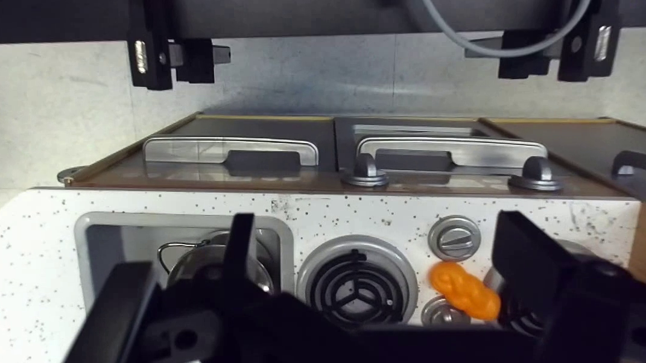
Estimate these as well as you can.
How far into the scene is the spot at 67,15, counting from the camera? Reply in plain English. Looking through the camera, the spot at 67,15 is about 31.5 centimeters away.
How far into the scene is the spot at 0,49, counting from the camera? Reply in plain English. Looking through the camera, the spot at 0,49 is about 101.0 centimeters away.
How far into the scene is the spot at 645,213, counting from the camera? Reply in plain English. Looking through the camera, the spot at 645,213 is about 46.0 centimeters away.
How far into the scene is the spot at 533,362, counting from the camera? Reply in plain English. Looking through the camera, the spot at 533,362 is about 7.7 centimeters away.
